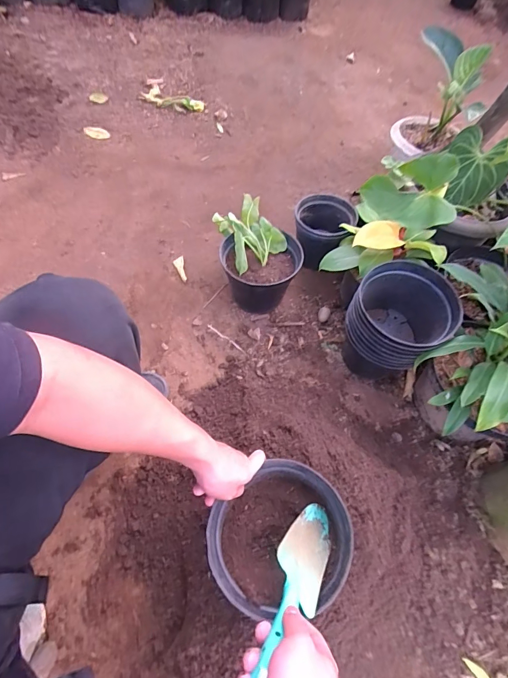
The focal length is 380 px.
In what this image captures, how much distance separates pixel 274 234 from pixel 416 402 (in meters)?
0.452

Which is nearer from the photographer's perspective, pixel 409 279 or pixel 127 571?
pixel 127 571

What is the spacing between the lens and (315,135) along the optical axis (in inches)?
45.54

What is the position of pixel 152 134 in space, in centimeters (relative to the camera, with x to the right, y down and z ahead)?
(-29.0, -58.2, 107.9)

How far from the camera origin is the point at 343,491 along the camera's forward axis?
550 millimetres

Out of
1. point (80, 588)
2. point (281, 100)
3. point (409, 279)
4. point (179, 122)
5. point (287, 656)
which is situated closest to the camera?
point (287, 656)

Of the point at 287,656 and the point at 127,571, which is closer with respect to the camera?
the point at 287,656

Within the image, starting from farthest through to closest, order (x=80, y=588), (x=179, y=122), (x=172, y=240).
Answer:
(x=179, y=122) → (x=172, y=240) → (x=80, y=588)

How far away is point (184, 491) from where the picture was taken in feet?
2.070

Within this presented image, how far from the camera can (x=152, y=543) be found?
61.3 centimetres

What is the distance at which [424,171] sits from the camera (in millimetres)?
625

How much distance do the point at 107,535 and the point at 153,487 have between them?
0.104 meters

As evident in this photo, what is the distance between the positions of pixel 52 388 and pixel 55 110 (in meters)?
1.155

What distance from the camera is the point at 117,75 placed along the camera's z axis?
3.810 feet

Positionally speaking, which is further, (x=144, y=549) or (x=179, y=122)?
(x=179, y=122)

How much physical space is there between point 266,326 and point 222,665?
575 millimetres

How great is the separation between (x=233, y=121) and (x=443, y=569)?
119.0cm

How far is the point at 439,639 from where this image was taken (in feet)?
1.955

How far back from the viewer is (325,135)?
3.789ft

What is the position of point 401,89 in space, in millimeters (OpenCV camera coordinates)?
(513, -870, 1339)

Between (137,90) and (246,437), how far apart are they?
1.086 m

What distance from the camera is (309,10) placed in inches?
53.96

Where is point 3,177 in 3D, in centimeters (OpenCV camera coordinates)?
(-63.8, -41.1, 95.9)
